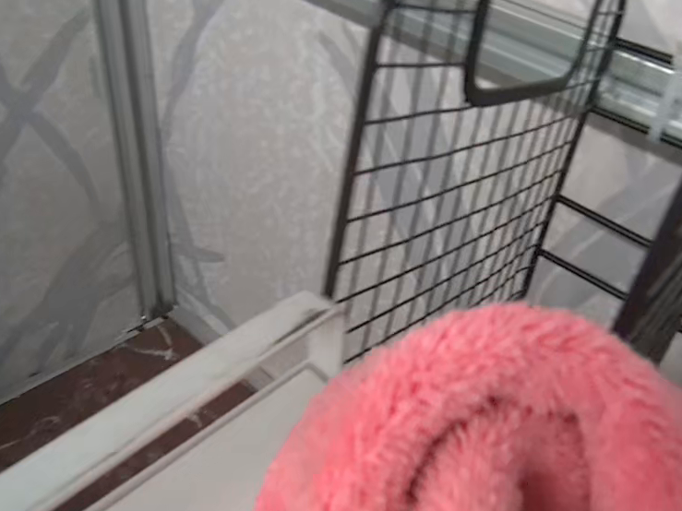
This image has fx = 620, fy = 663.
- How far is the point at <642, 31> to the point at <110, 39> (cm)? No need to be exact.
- 46 cm
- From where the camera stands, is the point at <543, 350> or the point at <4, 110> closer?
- the point at <543, 350>
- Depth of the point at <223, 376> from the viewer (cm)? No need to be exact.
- 15 cm
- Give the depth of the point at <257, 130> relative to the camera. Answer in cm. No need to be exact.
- 55 cm
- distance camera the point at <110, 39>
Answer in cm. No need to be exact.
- 59 cm
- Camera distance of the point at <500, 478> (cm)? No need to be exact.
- 7 cm
